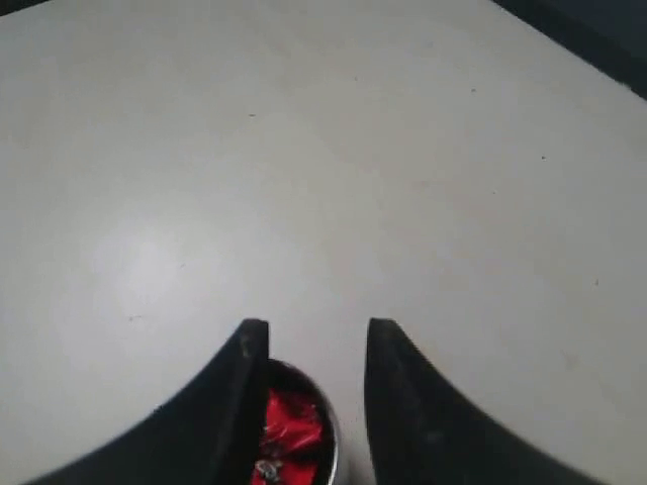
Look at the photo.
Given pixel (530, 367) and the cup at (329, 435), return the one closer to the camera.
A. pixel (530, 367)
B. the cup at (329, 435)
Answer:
B.
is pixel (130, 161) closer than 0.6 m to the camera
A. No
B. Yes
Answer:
B.
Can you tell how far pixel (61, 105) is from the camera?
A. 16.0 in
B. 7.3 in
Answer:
A.
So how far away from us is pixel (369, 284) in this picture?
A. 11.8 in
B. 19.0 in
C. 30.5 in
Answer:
A.
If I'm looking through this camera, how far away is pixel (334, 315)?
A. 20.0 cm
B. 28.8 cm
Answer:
B.
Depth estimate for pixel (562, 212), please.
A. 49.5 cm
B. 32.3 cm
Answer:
B.
